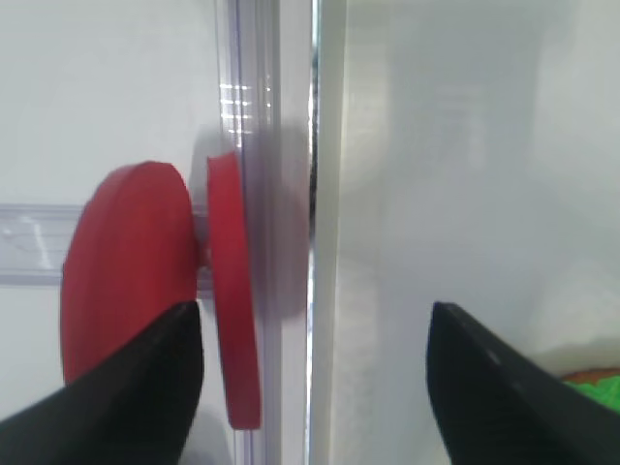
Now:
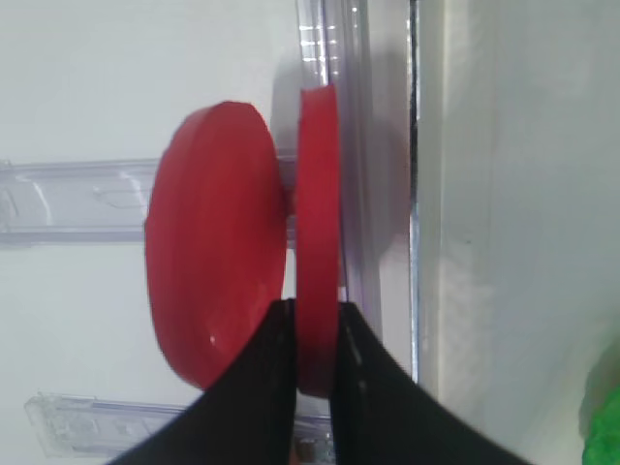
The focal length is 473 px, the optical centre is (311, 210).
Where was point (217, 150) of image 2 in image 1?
[135, 206]
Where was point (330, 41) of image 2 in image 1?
[246, 116]
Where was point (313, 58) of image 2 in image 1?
[231, 130]
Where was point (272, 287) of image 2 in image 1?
hidden
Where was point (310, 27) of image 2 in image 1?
[230, 102]
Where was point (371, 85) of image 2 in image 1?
[280, 157]
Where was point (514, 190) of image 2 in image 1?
[397, 254]
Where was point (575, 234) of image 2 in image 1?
[445, 295]
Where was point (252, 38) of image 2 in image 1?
[177, 107]
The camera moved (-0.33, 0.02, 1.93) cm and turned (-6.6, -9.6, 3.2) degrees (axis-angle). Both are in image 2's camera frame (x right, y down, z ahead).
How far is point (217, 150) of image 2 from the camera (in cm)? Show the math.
Match in image 1: (135, 206)
Lens distortion: small
Without the rotation = (135, 206) rotated by (6.6, 9.6, -3.2) degrees = (218, 160)
Shift in y = 160 - 150 = 10 px
Pixels from centre = 160 - 210 = -50 px
Depth = (focal length * move down - pixels from centre * move ahead) / shift = (473 * 0.02 - (-50) * 1.93) / 10 = (9.46 - (-96.5)) / 10 = 105.96 / 10 = 10.6 cm
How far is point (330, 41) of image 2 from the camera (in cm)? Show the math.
Match in image 1: (246, 116)
Lens distortion: small
Without the rotation = (246, 116) rotated by (6.6, 9.6, -3.2) degrees = (318, 61)
Shift in y = 61 - 41 = 20 px
Pixels from centre = 61 - 210 = -149 px
Depth = (focal length * move down - pixels from centre * move ahead) / shift = (473 * 0.02 - (-149) * 1.93) / 20 = (9.46 - (-287.57)) / 20 = 297.03 / 20 = 14.9 cm
